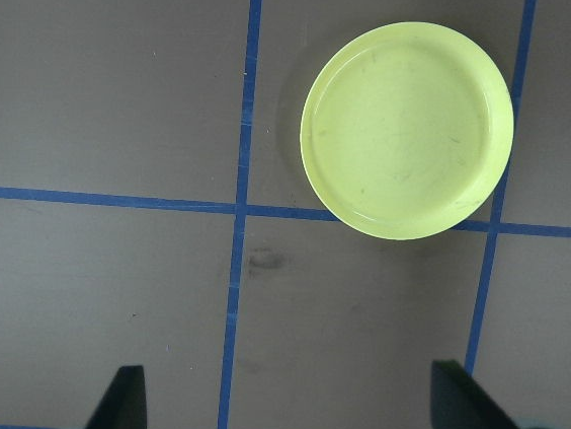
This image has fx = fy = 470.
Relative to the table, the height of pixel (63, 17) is 0.0 cm.
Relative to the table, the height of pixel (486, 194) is 1.6 cm.
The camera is 41.9 cm above the table.
